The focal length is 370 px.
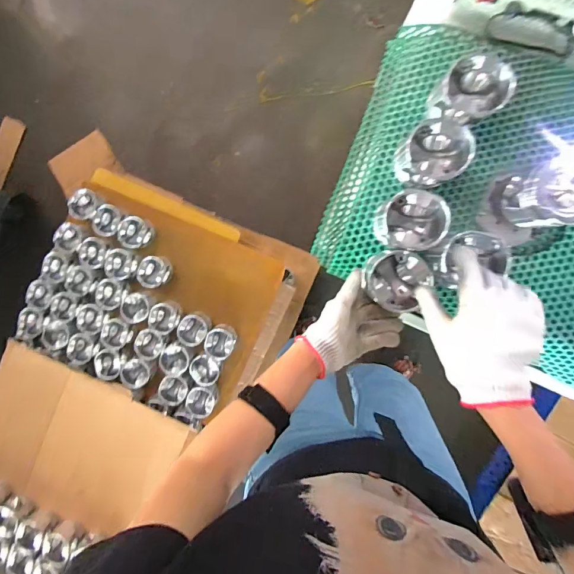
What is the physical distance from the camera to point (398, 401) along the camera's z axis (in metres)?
0.805

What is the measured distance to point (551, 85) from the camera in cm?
53.7

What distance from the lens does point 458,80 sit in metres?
0.502

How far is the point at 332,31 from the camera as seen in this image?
1206 mm

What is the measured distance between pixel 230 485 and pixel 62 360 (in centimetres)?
81.7

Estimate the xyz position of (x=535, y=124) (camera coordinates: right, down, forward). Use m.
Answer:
(0.342, -0.228, 0.543)

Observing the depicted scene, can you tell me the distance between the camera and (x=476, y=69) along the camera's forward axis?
0.473 metres

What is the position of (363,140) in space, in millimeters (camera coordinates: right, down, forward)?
(111, -220, 555)

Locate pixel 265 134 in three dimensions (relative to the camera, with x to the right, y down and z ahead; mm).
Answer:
(-78, -542, 1281)

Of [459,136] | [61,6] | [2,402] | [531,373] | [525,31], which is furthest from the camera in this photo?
[61,6]

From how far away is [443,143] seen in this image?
0.497 metres

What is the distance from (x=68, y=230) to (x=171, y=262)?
0.958 ft

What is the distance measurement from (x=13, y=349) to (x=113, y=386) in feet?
0.962

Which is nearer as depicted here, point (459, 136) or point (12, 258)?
point (459, 136)

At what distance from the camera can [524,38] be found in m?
0.552

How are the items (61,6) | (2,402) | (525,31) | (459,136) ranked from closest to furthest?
(459,136), (525,31), (2,402), (61,6)

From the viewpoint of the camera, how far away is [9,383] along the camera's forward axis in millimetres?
978

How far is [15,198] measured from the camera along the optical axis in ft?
3.839

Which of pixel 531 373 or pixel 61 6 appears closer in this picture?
pixel 531 373

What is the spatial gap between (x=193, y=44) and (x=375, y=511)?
1747 millimetres

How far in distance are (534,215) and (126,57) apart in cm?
145.9

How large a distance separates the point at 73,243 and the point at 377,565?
98.2 centimetres

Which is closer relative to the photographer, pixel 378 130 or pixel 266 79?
pixel 378 130
